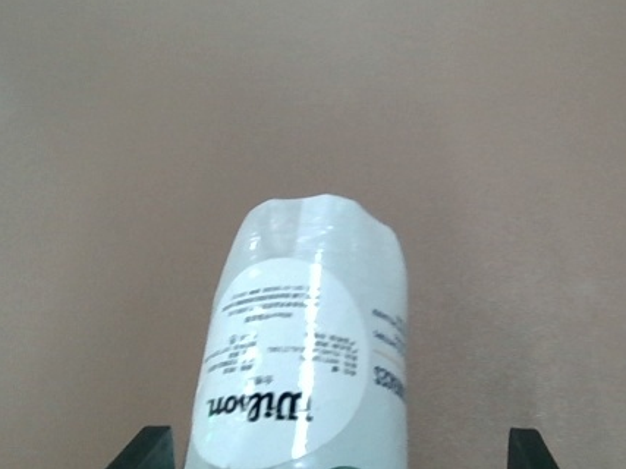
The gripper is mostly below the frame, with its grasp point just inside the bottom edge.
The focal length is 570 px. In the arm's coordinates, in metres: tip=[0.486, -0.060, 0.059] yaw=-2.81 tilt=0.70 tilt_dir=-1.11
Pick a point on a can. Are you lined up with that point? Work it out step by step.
Can: pixel (302, 402)
Spot straight below the gripper: (343, 464)
Gap right in the picture ≈ -0.012 m
Gap up in the picture ≈ 0.017 m
Picture right, in the arm's axes = (cos(yaw), sin(yaw)) = (cos(-2.81), sin(-2.81)) = (-0.946, -0.326)
Picture up, in the arm's axes = (-sin(yaw), cos(yaw)) = (0.326, -0.946)
Move = gap right × picture right + gap up × picture up = -0.012 × (-0.946, -0.326) + 0.017 × (0.326, -0.946) = (0.017, -0.012) m
Target = tip + move = (0.486, -0.060) + (0.017, -0.012) = (0.503, -0.072) m
Distance to move = √(0.017² + (-0.012)²) = 0.021 m
Lined up (within 0.02 m)? 0.021 ≥ 0.02, so no
